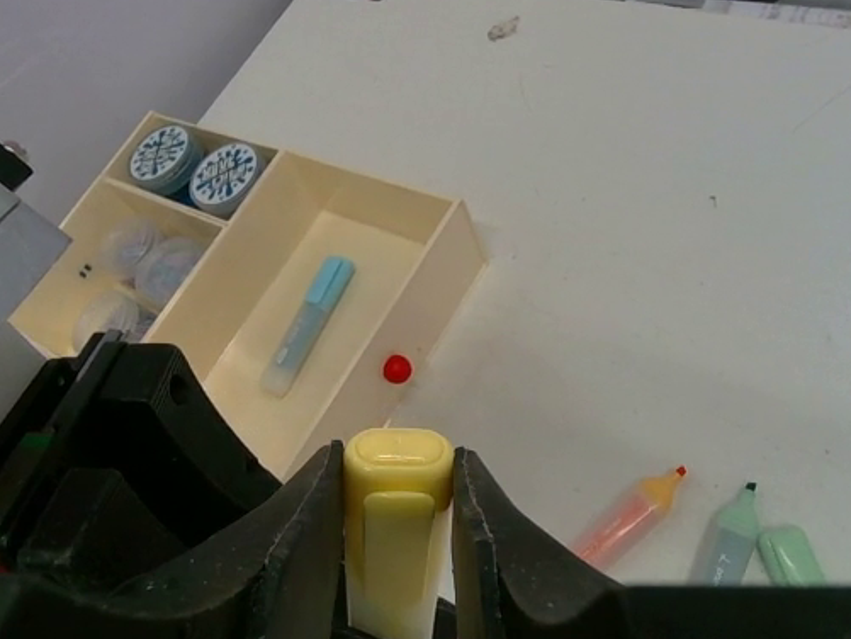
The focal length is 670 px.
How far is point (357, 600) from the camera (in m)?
0.151
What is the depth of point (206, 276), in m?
0.488
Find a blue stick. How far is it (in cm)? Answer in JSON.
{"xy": [309, 323], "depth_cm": 50.3}
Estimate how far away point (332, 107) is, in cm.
61.9
